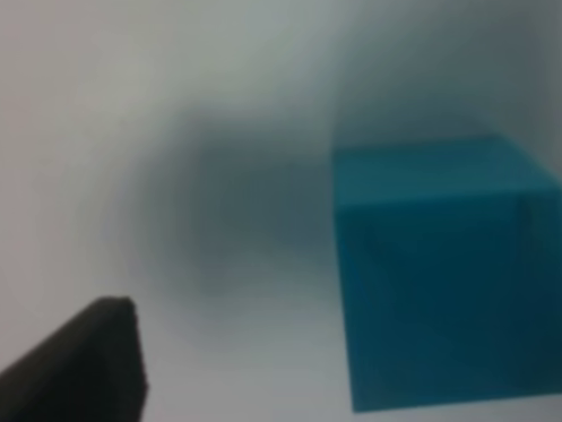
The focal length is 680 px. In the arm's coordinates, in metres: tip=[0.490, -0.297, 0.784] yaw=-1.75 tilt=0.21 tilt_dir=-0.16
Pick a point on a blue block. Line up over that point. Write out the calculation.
Blue block: at (451, 251)
Spot straight below the gripper: (368, 329)
Gap right in the image ≈ 0.013 m
Gap up in the image ≈ 0.017 m
Image right, in the arm's axes = (cos(yaw), sin(yaw)) = (cos(-1.75), sin(-1.75)) = (-0.178, -0.984)
Image up, in the arm's axes = (-sin(yaw), cos(yaw)) = (0.984, -0.178)
Move = gap right × image right + gap up × image up = 0.013 × (-0.178, -0.984) + 0.017 × (0.984, -0.178) = (0.014, -0.016) m
Goal = tip + move = (0.490, -0.297) + (0.014, -0.016) = (0.504, -0.313) m
Length of the move = √(0.014² + (-0.016)²) = 0.021 m
Lined up already (within 0.02 m)? 0.021 ≥ 0.02, so no
